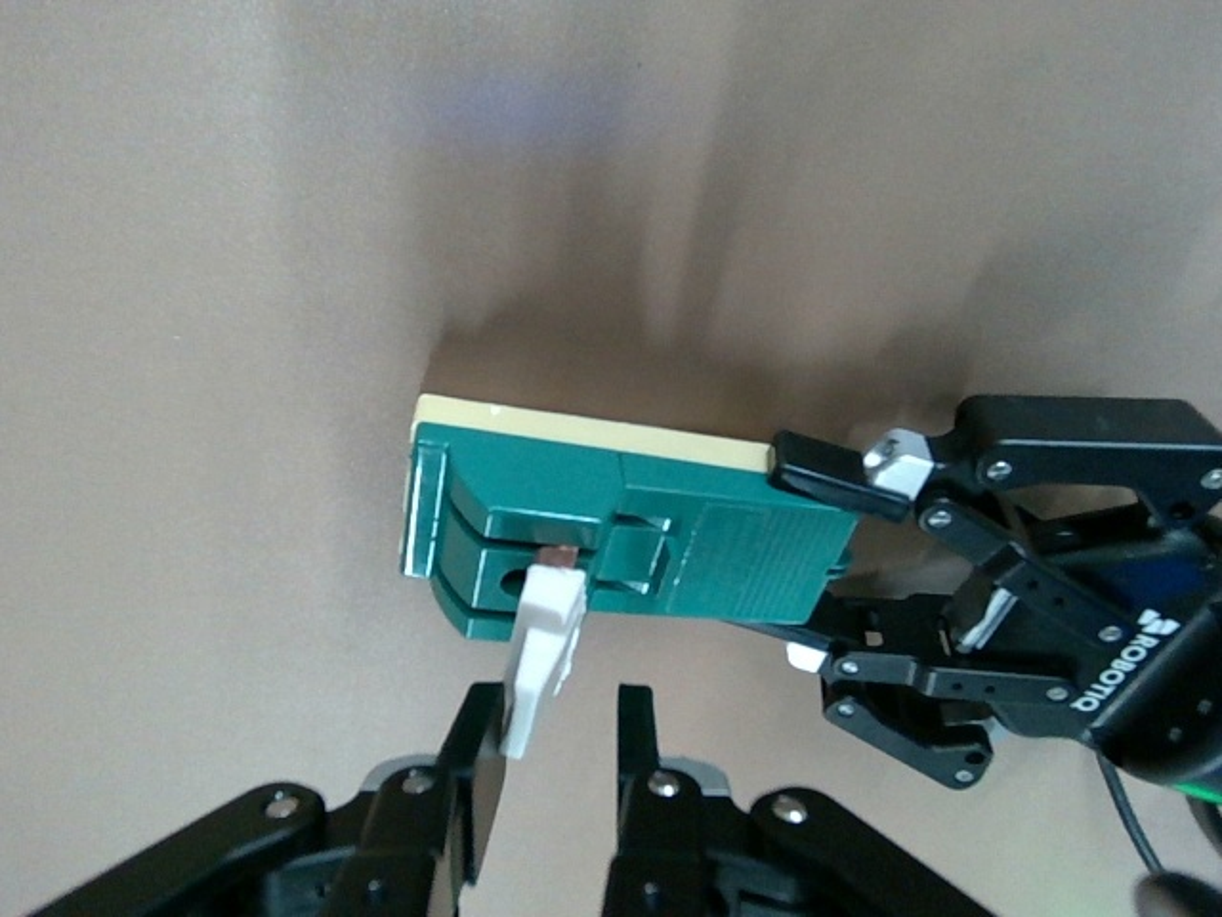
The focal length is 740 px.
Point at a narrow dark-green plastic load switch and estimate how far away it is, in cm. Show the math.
Position in the image: (680, 530)
Edge pixels: (407, 510), (838, 572)
Span in pixels = sqrt((838 - 407)^2 + (572 - 510)^2) = 435 px
Physical span ≈ 12.0 cm
Depth = focal length * physical span / span in pixels = 740 * 12.0 / 435 = 20.4 cm
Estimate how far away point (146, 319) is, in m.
0.179
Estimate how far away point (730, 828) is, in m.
0.113
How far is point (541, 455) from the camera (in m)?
0.184
